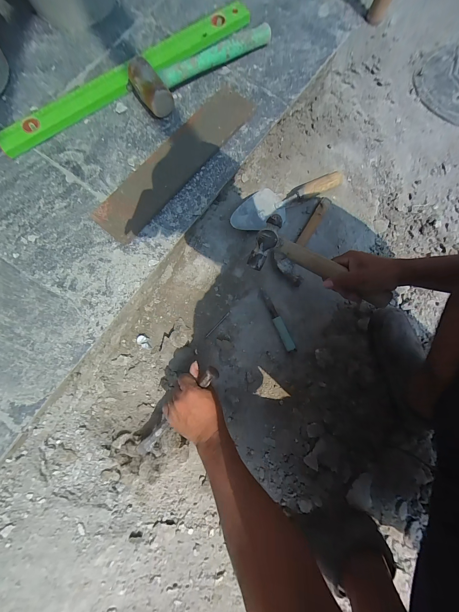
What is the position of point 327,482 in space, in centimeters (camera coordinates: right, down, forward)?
(20.2, 36.4, 48.6)

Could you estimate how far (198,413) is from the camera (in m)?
0.37

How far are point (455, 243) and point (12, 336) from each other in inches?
41.93

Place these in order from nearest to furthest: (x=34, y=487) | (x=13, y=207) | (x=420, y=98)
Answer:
1. (x=34, y=487)
2. (x=13, y=207)
3. (x=420, y=98)

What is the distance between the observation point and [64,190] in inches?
18.47

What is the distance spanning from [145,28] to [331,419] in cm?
98.9

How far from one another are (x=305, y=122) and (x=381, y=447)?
808mm

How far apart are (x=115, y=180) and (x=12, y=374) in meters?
0.40

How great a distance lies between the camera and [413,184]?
0.69 meters

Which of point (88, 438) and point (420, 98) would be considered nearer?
point (88, 438)

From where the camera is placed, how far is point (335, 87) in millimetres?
753

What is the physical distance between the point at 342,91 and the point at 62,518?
130.9cm

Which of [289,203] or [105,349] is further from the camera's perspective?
[289,203]

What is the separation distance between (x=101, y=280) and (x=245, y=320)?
0.30 m

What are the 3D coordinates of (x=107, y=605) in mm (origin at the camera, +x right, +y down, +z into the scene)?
(-217, 533, 419)

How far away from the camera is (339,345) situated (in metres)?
0.55

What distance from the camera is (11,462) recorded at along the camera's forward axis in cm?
40.9

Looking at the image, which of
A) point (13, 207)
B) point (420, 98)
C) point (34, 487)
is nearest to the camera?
point (34, 487)

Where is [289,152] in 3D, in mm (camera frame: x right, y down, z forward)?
(153, -391, 599)

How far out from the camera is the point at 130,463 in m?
0.45

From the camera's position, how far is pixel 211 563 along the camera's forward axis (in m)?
0.45

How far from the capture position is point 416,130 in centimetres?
73.2

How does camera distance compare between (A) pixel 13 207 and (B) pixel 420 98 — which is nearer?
(A) pixel 13 207
